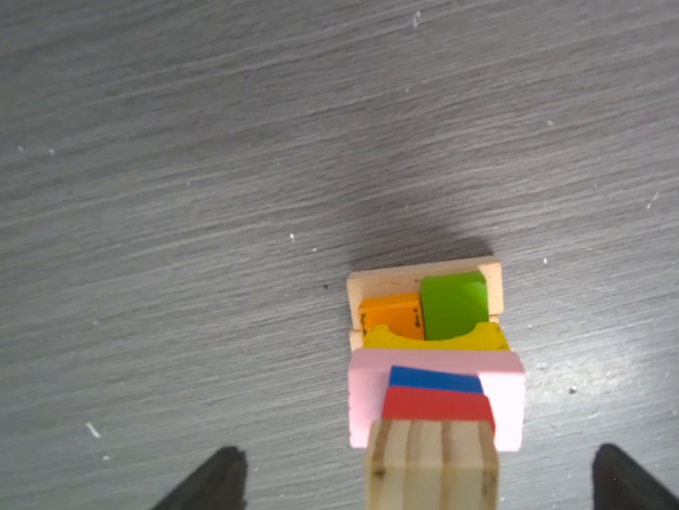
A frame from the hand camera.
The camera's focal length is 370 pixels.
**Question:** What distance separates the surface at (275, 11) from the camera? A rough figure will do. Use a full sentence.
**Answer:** Judging by eye, the surface at (275, 11) is 18cm from the camera.

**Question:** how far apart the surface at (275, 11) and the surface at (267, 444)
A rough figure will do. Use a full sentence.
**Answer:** Between the surface at (275, 11) and the surface at (267, 444), the distance is 21cm.

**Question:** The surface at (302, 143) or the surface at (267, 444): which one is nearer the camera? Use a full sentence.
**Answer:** Out of the surface at (302, 143) and the surface at (267, 444), closest to the camera is the surface at (302, 143).

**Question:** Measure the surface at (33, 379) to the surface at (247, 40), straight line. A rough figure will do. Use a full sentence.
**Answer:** Between the surface at (33, 379) and the surface at (247, 40), the distance is 21cm.

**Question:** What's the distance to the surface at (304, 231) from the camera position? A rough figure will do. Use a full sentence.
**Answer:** From the lens, the surface at (304, 231) is about 19cm away.

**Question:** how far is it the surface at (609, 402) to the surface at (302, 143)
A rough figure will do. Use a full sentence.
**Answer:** The estimated distance from the surface at (302, 143) to the surface at (609, 402) is 21cm.

